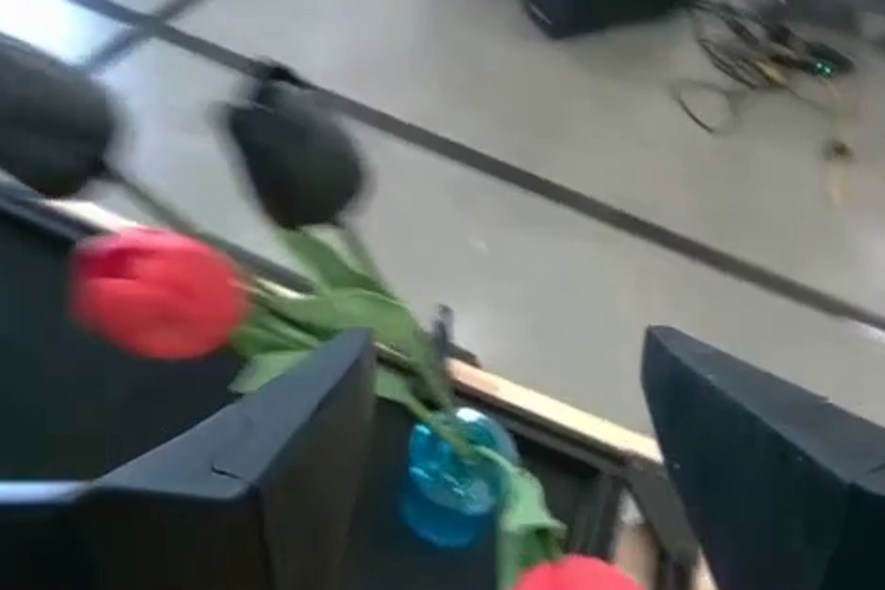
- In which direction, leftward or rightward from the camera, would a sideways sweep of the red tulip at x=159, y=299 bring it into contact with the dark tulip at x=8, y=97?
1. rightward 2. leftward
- 2. leftward
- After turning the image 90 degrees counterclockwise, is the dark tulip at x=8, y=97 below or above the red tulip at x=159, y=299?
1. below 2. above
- 1. below
